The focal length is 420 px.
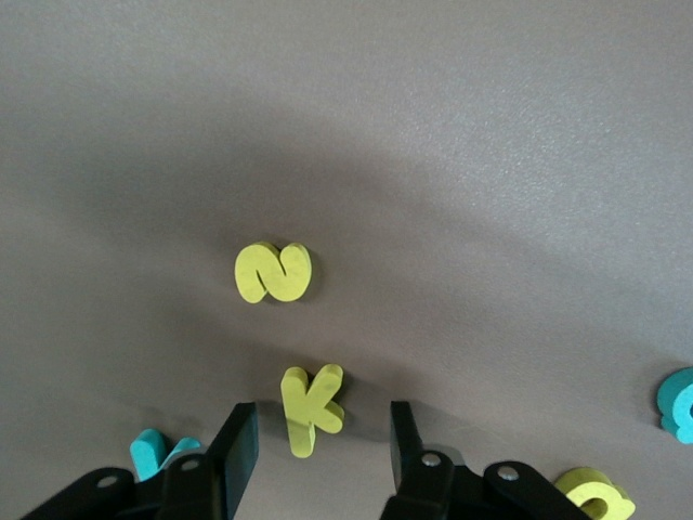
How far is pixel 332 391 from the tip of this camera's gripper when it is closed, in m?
0.02

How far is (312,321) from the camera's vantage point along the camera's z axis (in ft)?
0.49

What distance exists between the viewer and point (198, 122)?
13.6cm

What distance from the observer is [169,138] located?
5.39 inches

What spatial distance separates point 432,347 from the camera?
0.493ft

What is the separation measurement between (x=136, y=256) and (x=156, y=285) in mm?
12

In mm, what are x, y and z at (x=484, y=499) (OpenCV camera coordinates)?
(34, 59, 105)

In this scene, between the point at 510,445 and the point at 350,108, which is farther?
the point at 510,445

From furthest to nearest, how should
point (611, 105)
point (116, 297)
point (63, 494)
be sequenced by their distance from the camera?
point (116, 297), point (611, 105), point (63, 494)

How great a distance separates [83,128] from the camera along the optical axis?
0.14 m

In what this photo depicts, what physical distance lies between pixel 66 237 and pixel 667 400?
0.721ft

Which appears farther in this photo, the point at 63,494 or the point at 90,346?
the point at 90,346

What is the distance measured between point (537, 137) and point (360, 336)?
8.9 centimetres

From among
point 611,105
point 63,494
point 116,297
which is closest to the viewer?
point 63,494

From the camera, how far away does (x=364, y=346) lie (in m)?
0.15

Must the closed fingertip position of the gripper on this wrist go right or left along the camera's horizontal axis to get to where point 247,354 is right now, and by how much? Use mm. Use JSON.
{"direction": "left", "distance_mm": 27}

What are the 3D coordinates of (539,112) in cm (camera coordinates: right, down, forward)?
(6.0, -4.8, 13.1)

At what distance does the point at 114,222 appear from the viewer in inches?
5.67

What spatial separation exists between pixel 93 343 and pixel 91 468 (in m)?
0.06

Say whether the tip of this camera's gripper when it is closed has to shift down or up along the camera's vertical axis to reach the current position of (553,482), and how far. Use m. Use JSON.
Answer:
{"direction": "down", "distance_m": 0.022}

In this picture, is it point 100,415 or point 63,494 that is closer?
point 63,494

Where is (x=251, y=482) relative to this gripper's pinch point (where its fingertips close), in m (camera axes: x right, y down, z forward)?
(-0.029, 0.025, 0.002)

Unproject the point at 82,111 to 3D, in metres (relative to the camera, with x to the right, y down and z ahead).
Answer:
(-0.087, -0.050, 0.136)

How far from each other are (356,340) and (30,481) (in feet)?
0.48

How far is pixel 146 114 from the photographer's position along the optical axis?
136mm

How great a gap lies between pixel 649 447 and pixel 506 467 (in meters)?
0.09

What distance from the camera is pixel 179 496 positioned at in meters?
0.10
